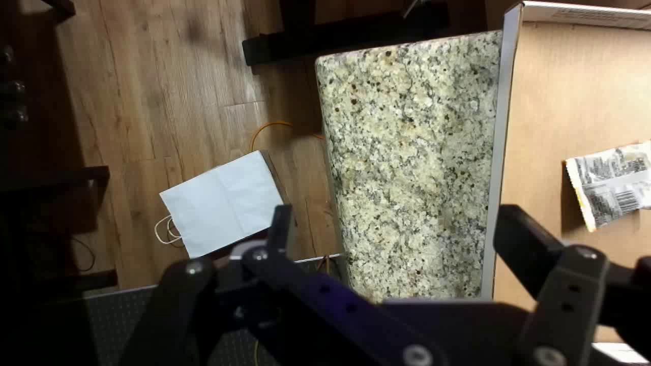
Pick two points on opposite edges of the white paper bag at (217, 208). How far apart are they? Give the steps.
True size ≈ 35.6 cm
Edge pixels: (175, 226), (277, 184)
Size in the image = √((277 - 175)² + (226 - 184)²) = 110 px
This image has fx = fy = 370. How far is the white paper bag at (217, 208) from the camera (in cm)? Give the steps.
Depth = focal length · true size / size in the image = 370 · 35.6 / 110 = 119.7 cm
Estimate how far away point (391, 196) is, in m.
0.451
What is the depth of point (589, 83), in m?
0.450
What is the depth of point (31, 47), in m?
1.249
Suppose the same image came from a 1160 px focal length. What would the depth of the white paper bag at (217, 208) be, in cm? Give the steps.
Depth = focal length · true size / size in the image = 1160 · 35.6 / 110 = 375.4 cm
